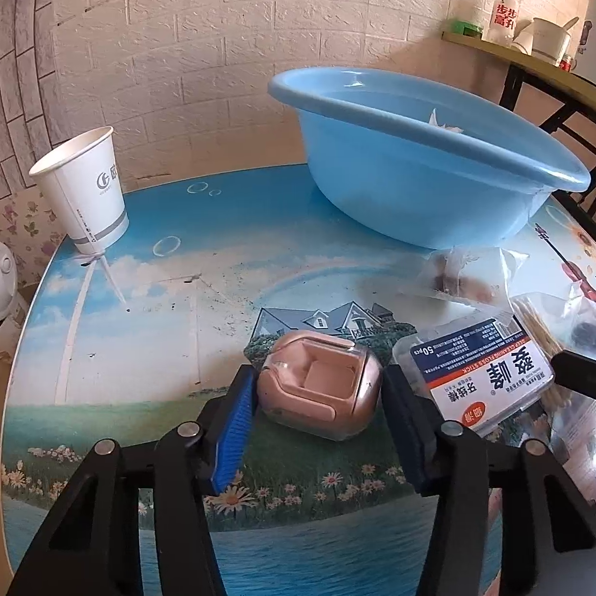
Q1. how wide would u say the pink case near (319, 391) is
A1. about 4.6 cm

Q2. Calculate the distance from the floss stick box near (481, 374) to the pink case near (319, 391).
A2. about 7.0 cm

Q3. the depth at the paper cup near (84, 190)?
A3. about 14.7 cm

